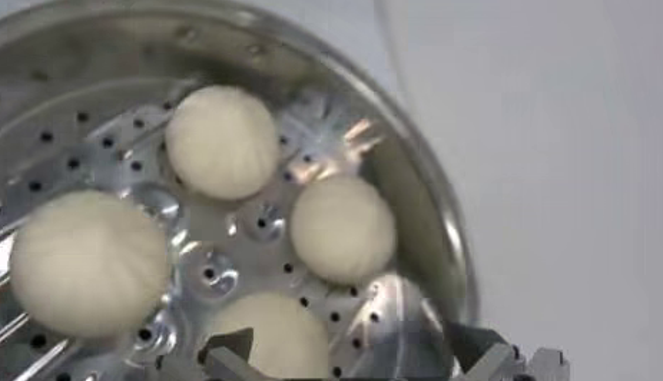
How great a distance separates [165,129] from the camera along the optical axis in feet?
1.034

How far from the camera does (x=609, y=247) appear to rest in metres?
0.431

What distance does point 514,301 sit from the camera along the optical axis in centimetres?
51.3

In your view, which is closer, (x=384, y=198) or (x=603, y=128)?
(x=384, y=198)

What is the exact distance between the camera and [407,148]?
332 millimetres

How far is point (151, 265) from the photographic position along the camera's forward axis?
0.235m

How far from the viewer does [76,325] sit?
221 millimetres

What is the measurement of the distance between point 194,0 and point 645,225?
15.75 inches

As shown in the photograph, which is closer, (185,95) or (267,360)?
(267,360)

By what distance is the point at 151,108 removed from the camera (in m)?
0.321

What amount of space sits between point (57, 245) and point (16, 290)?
3.2 centimetres

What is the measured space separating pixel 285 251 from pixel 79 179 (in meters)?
0.132

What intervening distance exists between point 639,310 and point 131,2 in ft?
1.492

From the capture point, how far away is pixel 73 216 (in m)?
0.228

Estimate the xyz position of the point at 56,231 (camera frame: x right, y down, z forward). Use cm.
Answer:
(-13.1, 2.0, 22.2)

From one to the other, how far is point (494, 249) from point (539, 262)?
6.0cm

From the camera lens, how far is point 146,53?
0.301 metres

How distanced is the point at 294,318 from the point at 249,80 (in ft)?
0.559

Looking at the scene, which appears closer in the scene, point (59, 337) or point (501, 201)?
point (59, 337)

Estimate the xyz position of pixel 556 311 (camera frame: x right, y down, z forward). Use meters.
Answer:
(0.229, 0.123, 0.470)

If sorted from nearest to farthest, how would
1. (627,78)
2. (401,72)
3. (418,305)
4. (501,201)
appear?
(418,305) → (627,78) → (501,201) → (401,72)

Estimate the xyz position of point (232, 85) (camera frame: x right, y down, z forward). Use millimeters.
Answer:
(-69, -73, 335)

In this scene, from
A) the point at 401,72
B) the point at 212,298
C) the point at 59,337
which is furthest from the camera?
the point at 401,72
